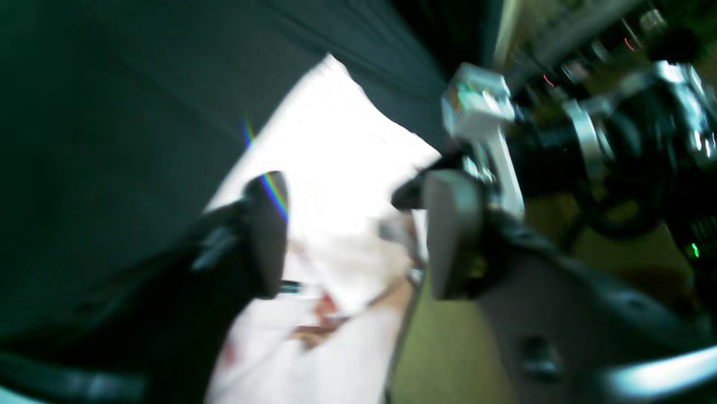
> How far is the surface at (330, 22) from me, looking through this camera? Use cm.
Somewhere near 39.6 centimetres.
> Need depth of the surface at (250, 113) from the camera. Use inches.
Around 11.6 inches.
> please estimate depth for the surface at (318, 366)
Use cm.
It's about 24.0 centimetres away.
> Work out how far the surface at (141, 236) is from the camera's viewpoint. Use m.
It's about 0.216 metres away.
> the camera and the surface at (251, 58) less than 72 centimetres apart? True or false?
True.
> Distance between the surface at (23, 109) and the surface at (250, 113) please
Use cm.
Just about 15.5 centimetres.
